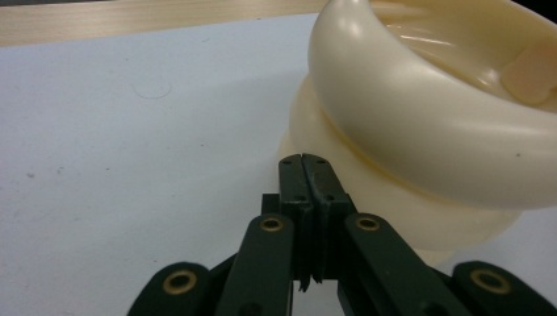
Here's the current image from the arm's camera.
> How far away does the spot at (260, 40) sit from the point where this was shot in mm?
249
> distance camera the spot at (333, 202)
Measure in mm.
77
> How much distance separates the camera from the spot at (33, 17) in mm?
249
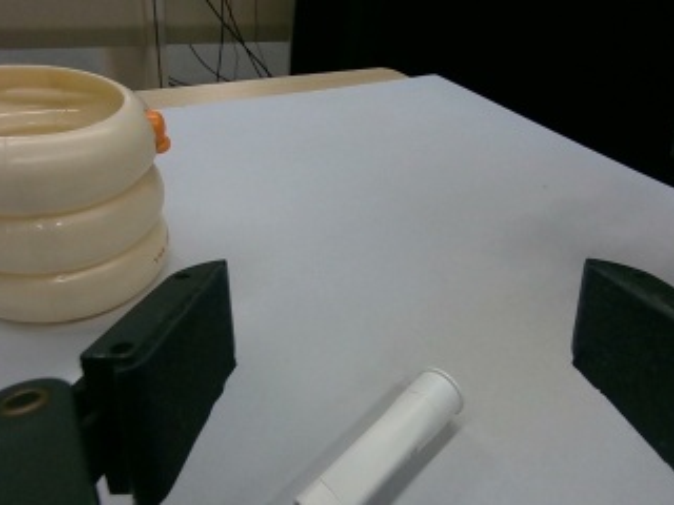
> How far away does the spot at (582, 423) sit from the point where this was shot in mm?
243
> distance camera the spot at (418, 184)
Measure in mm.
417
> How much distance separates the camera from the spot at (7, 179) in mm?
191
